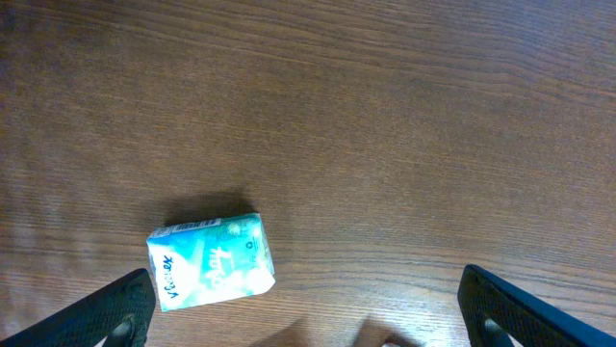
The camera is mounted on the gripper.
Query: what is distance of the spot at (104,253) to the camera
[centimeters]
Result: Around 22.3 cm.
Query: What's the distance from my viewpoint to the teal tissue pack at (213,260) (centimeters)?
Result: Around 20.1 cm.
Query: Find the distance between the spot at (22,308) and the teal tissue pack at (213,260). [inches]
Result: Around 5.8 in.
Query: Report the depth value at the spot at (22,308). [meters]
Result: Around 0.220 m.
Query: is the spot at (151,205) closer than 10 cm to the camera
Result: No.
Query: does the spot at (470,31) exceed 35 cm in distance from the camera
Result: No.
